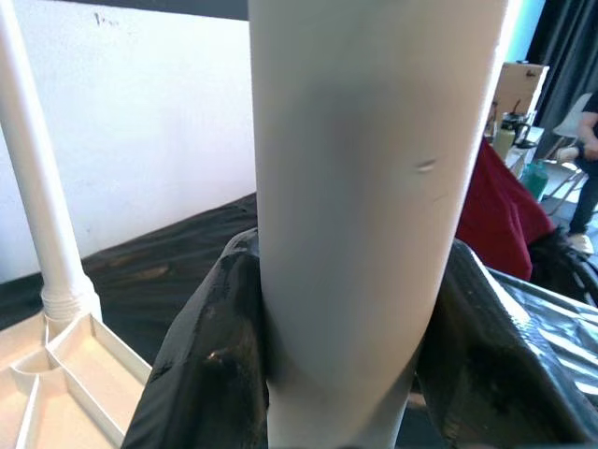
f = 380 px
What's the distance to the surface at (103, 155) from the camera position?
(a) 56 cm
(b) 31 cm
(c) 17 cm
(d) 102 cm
a
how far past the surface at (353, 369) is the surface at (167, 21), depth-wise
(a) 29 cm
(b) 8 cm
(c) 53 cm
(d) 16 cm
c
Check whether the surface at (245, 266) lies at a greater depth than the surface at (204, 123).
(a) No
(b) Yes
a
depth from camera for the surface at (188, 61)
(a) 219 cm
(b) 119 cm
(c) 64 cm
c
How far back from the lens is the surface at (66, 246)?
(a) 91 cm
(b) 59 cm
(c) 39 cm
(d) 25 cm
c
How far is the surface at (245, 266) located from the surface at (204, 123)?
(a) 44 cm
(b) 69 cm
b
